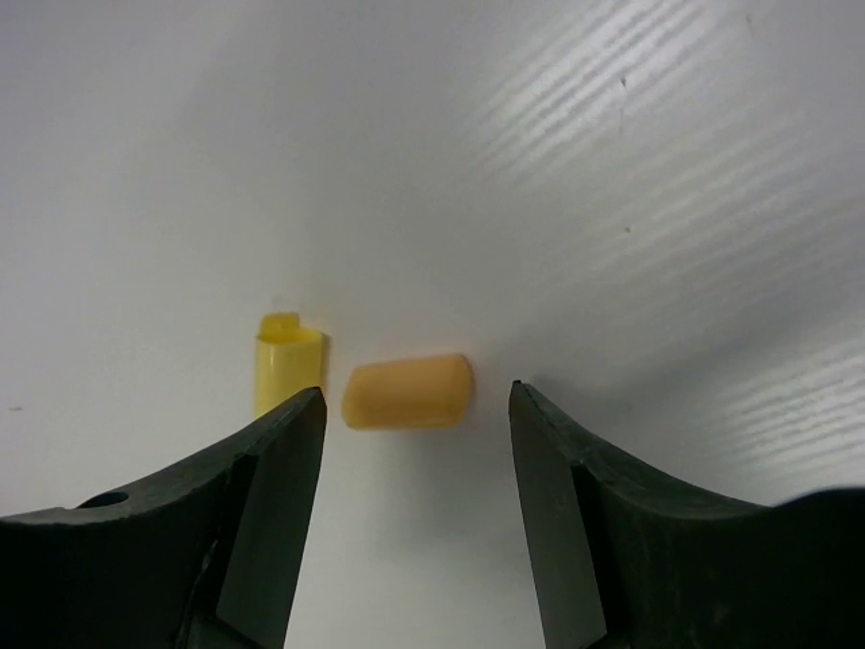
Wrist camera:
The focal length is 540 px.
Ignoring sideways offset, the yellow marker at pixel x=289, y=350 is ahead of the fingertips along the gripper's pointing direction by 3 centimetres.
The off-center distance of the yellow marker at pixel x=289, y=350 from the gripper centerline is 4 centimetres to the left.
